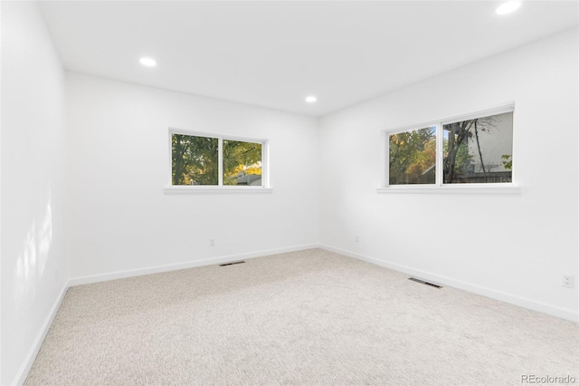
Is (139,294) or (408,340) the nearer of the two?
(408,340)

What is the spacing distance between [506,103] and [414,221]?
158 centimetres

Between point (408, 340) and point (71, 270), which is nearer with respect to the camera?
point (408, 340)

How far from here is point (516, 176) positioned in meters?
2.66

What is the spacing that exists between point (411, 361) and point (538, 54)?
9.37 ft

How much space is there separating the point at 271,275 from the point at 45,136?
8.74 ft

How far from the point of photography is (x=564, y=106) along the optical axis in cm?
237

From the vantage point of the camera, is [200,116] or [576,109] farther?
[200,116]

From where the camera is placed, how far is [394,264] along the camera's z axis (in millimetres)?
3781

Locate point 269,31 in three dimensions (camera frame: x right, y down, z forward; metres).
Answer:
(-0.17, -1.39, 2.39)

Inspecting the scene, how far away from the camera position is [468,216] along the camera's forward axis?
9.90 ft

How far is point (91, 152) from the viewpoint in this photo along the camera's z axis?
3275 mm

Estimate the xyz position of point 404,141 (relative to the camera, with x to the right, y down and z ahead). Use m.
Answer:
(1.61, -0.71, 3.88)

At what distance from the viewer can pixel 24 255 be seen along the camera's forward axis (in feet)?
5.62

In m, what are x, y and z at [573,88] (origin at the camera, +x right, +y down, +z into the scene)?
(2.37, -0.87, 2.32)

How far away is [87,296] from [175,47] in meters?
2.64

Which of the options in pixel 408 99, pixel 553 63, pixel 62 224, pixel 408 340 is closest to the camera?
pixel 408 340

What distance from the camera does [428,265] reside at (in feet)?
11.1

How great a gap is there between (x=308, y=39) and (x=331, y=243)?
3.37 meters

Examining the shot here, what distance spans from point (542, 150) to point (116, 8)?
372cm

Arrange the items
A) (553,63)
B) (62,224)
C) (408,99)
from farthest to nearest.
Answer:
(408,99) → (62,224) → (553,63)

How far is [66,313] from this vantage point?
247 cm

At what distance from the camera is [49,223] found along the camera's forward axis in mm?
2381
